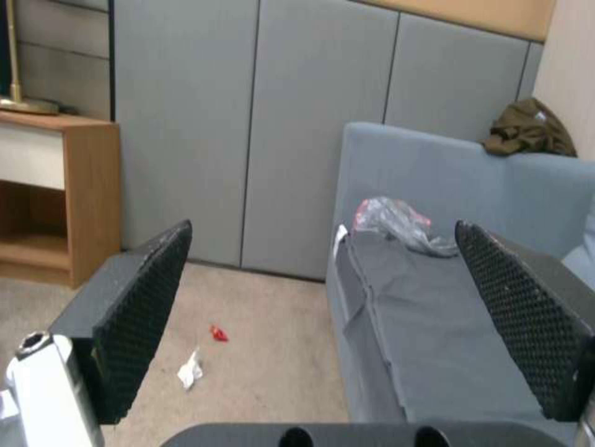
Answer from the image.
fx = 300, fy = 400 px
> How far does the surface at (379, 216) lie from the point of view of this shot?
103.5 cm
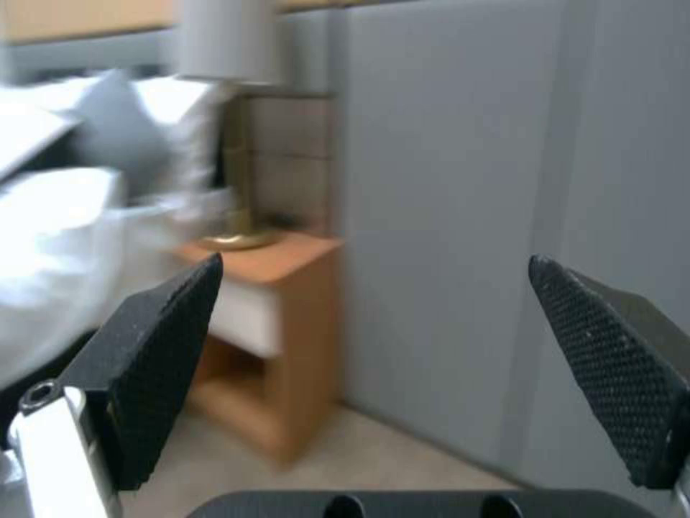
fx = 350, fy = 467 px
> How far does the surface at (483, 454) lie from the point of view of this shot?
101.9 cm
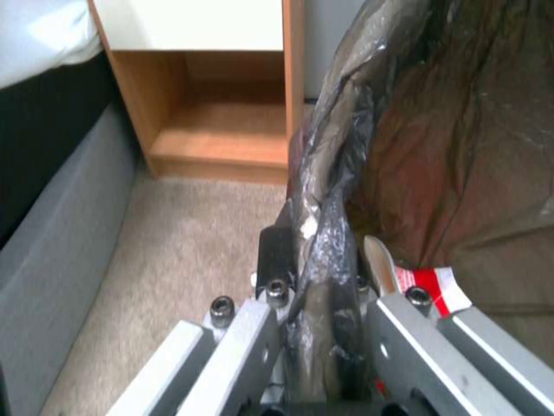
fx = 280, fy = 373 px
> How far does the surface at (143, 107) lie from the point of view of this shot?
73.2 cm
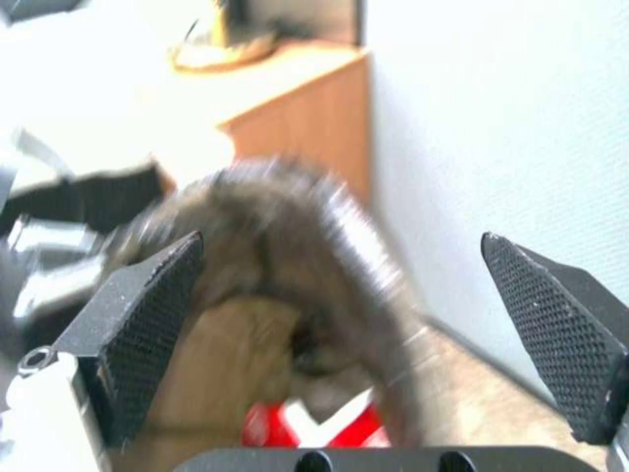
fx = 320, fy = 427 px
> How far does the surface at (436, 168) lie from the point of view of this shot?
57.5 cm
